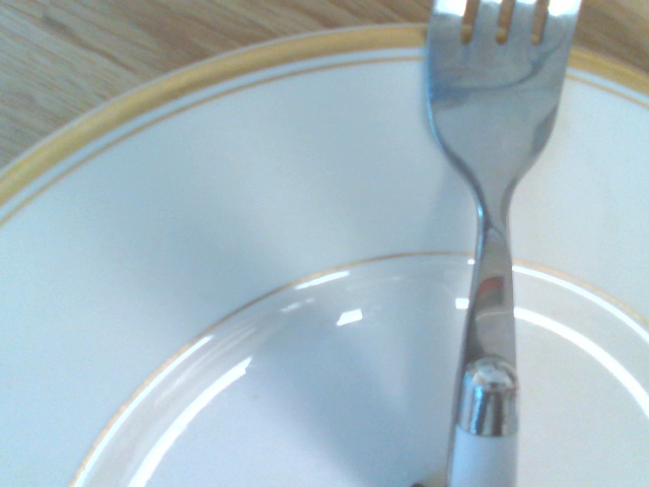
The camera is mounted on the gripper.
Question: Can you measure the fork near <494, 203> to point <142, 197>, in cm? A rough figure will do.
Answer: About 8 cm

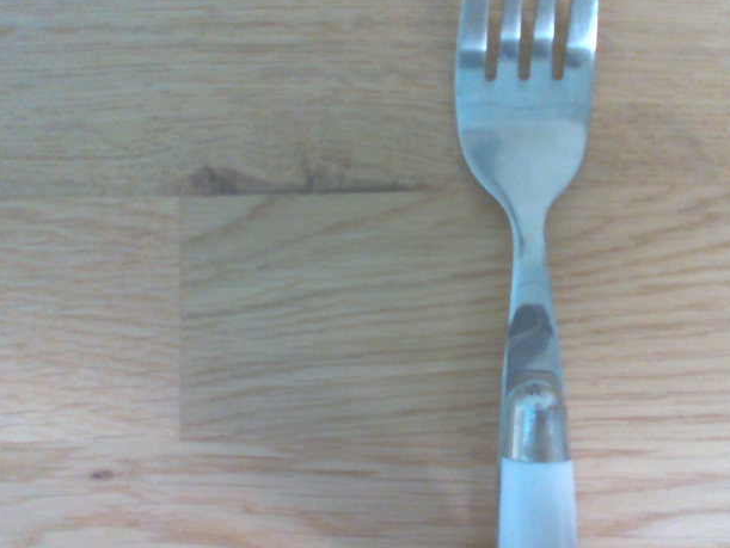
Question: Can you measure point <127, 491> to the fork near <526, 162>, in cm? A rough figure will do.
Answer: About 10 cm

